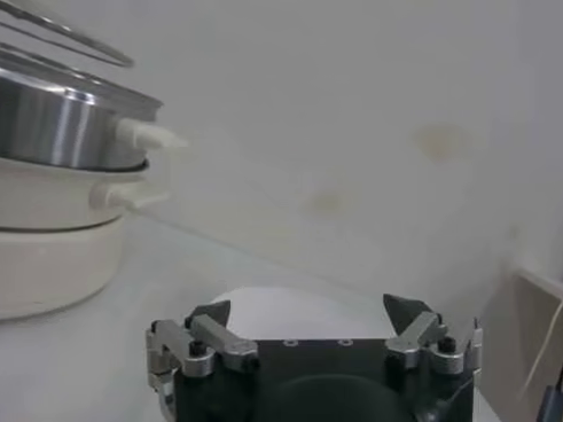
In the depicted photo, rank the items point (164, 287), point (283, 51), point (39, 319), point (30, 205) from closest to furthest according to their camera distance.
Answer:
point (30, 205)
point (39, 319)
point (164, 287)
point (283, 51)

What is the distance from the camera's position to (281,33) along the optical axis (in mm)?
664

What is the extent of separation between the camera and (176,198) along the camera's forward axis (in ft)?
2.359

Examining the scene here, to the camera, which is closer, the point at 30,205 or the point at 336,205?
the point at 30,205

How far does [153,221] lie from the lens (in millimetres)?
710

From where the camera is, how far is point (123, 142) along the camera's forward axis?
34.7 cm

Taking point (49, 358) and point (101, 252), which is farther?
point (101, 252)

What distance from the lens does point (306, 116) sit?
26.87 inches

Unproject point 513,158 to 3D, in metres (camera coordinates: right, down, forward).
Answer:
(0.425, -0.096, 0.679)

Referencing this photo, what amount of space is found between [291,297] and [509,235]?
0.453 meters

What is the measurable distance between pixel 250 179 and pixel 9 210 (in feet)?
1.452

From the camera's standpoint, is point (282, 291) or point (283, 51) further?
point (283, 51)

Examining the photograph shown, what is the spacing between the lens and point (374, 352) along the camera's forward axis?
0.506ft

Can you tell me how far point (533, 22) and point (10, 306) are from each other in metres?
0.842

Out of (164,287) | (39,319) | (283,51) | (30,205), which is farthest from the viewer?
(283,51)

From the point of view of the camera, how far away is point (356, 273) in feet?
2.387

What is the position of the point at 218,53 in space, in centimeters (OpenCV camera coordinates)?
(-11.3, -28.2, 68.3)

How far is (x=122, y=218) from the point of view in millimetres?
412

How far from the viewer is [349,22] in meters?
0.654

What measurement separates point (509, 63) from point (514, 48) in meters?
0.026

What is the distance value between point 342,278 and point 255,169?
268mm

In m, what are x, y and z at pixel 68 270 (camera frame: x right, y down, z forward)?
(-0.196, 0.054, 0.349)

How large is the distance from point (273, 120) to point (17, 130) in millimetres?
460
